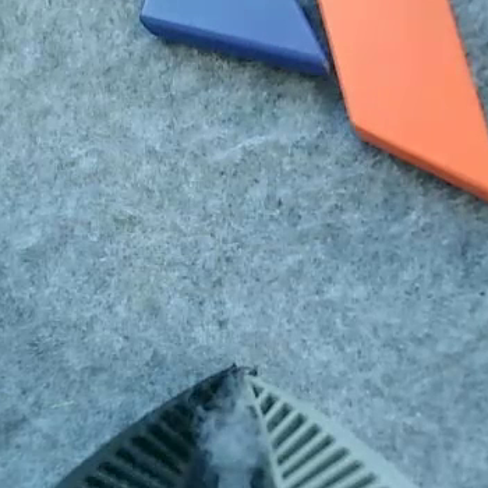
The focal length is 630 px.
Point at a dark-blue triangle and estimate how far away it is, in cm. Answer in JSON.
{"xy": [227, 2], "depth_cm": 13.9}
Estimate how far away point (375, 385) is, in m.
0.133
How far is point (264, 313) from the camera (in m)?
0.141
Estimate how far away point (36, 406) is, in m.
0.155
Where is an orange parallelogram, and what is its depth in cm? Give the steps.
Pixel: (398, 50)
Opposite edges: (344, 96), (466, 58)
Size in the image = √((466 - 344)² + (96 - 58)²) = 128 px
Physical size ≈ 2.5 cm
Depth = focal length · physical size / size in the image = 630 · 2.5 / 128 = 12.3 cm
